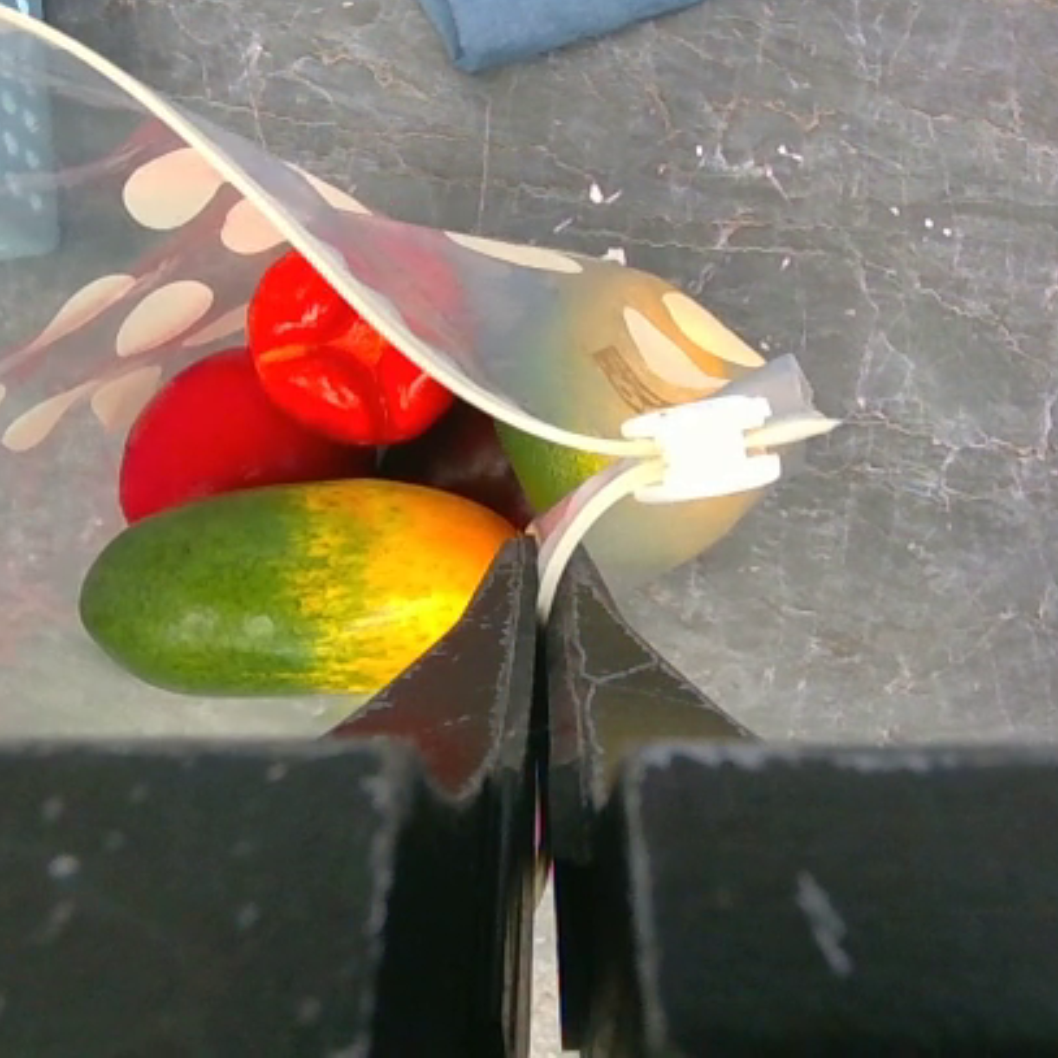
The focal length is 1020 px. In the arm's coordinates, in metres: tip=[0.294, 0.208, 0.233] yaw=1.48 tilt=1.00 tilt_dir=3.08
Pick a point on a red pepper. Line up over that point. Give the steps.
Red pepper: at (328, 367)
Spot straight below the gripper: (569, 553)
Offset right in the picture ≈ -0.064 m
Offset up in the picture ≈ 0.049 m
Picture right, in the arm's axes = (cos(yaw), sin(yaw)) = (cos(1.48), sin(1.48)) = (0.091, 0.996)
Picture up, in the arm's axes = (-sin(yaw), cos(yaw)) = (-0.996, 0.091)
Move = offset right × picture right + offset up × picture up = -0.064 × (0.091, 0.996) + 0.049 × (-0.996, 0.091) = (-0.055, -0.059) m
Target = tip + move = (0.294, 0.208) + (-0.055, -0.059) = (0.239, 0.149) m
Length of the move = √((-0.055)² + (-0.059)²) = 0.081 m
Lined up before moving (within 0.02 m)? 0.081 ≥ 0.02, so no
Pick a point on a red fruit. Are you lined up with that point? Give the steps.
Red fruit: at (206, 435)
Spot straight below the gripper: (569, 553)
Offset right in the picture ≈ -0.102 m
Offset up in the picture ≈ 0.033 m
Picture right, in the arm's axes = (cos(yaw), sin(yaw)) = (cos(1.48), sin(1.48)) = (0.091, 0.996)
Picture up, in the arm's axes = (-sin(yaw), cos(yaw)) = (-0.996, 0.091)
Move = offset right × picture right + offset up × picture up = -0.102 × (0.091, 0.996) + 0.033 × (-0.996, 0.091) = (-0.042, -0.099) m
Target = tip + move = (0.294, 0.208) + (-0.042, -0.099) = (0.252, 0.109) m
Length of the move = √((-0.042)² + (-0.099)²) = 0.108 m
Lined up (within 0.02 m)? 0.108 ≥ 0.02, so no
